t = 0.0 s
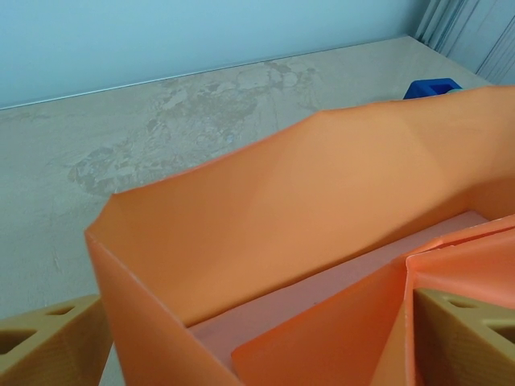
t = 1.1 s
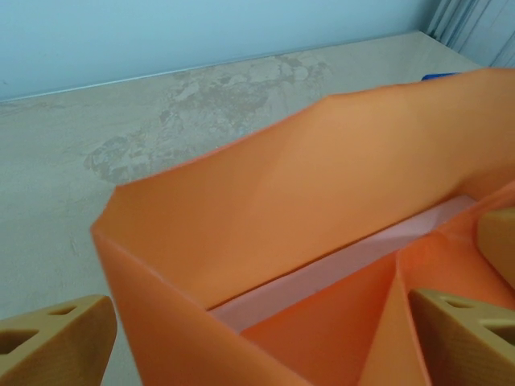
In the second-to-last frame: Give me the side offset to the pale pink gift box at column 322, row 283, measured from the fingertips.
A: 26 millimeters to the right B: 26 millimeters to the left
A
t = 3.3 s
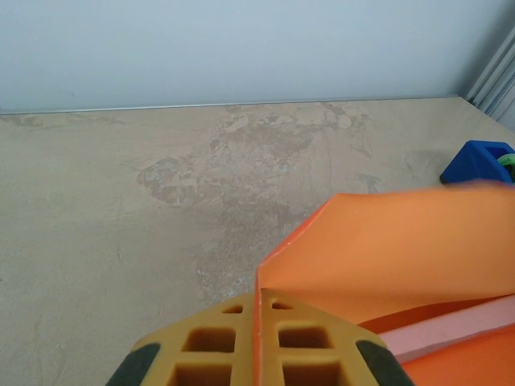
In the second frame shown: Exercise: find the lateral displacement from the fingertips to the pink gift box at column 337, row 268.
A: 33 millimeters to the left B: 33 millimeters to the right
B
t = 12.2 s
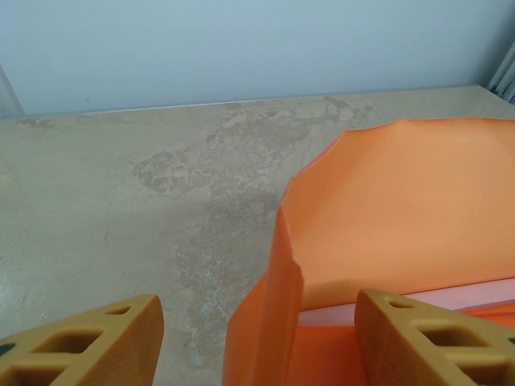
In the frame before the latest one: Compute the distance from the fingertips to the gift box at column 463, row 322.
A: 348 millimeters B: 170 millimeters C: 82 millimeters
C
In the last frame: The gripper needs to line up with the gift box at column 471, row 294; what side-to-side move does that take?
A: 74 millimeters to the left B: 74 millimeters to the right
B
